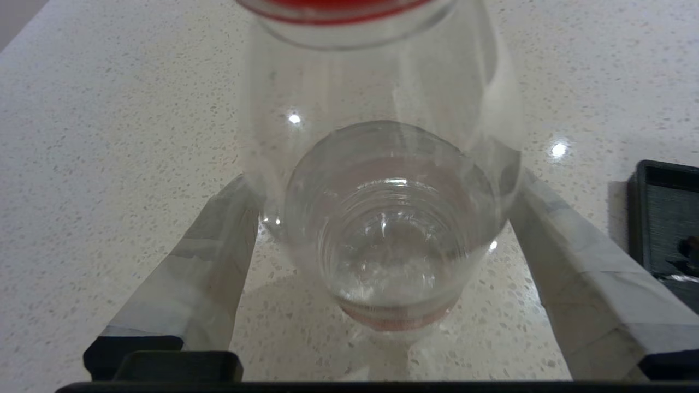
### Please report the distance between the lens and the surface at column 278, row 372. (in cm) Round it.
Looks like 20 cm.

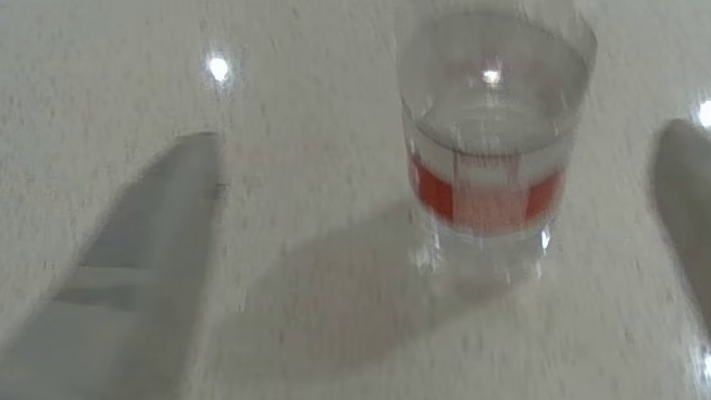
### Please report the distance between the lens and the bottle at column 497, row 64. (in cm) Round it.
Looks like 21 cm.

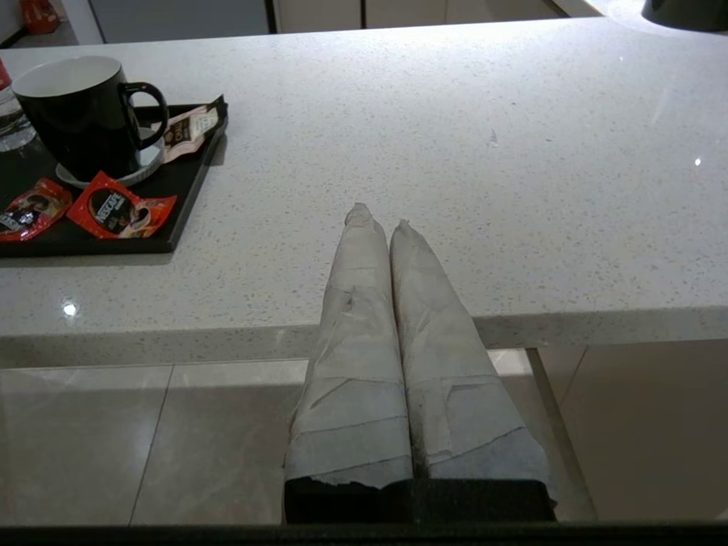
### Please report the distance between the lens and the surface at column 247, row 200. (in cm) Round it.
Looks like 44 cm.

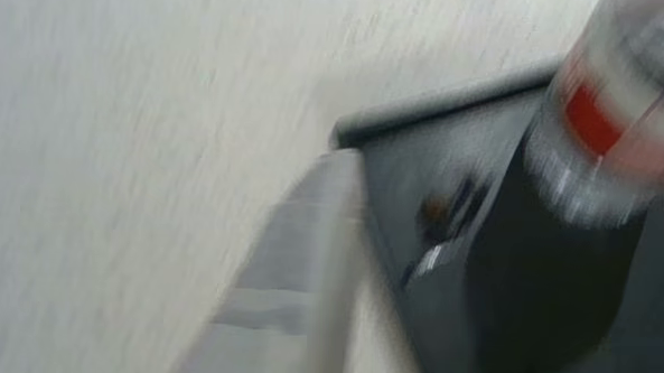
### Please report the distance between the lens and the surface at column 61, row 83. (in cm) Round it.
Looks like 34 cm.

